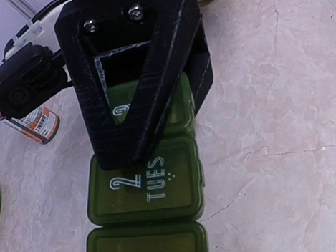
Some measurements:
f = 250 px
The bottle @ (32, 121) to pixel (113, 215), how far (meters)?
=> Best guess: 0.31 meters.
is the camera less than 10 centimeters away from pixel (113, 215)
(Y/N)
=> Y
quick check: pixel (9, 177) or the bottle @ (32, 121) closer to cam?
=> Closer: the bottle @ (32, 121)
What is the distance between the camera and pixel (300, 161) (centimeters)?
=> That's 18 centimeters.
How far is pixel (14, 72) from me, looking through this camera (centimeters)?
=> About 13 centimeters from the camera.
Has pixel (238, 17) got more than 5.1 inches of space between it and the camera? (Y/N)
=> Y
